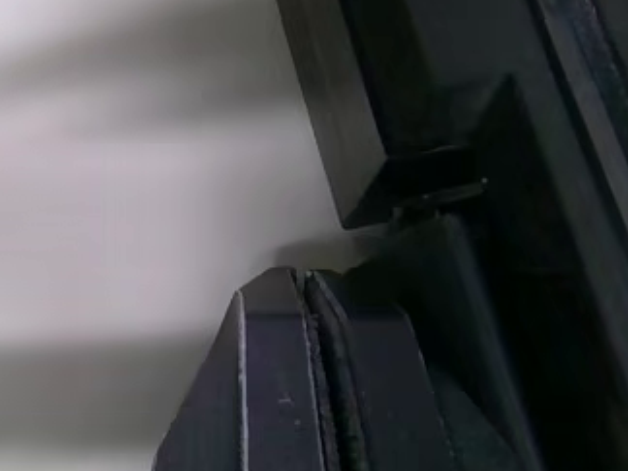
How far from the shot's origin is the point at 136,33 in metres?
0.112

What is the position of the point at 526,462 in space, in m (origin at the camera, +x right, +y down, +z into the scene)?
(0.020, 0.021, 0.076)

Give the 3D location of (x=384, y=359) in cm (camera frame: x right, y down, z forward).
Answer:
(0.6, 1.2, 7.4)

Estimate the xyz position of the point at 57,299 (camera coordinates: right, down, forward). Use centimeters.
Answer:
(-3.4, 0.9, 9.9)

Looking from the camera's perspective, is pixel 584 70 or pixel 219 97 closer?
pixel 584 70

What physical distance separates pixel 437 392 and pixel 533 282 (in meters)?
0.016

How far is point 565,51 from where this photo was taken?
0.273 ft

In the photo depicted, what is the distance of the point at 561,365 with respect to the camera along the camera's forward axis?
0.079 m

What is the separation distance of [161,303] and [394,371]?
40mm

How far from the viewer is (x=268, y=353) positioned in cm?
7.3

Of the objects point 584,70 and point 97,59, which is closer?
point 584,70

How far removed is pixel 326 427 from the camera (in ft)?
0.222

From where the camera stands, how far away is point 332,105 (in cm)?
9.5

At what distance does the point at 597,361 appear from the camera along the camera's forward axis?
0.076m

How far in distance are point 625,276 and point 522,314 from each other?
0.41 inches

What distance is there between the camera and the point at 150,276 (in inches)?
4.01

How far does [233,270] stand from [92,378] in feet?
0.078

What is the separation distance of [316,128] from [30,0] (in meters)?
0.048

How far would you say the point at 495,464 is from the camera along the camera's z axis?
0.219ft

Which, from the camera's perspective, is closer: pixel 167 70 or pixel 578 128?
pixel 578 128
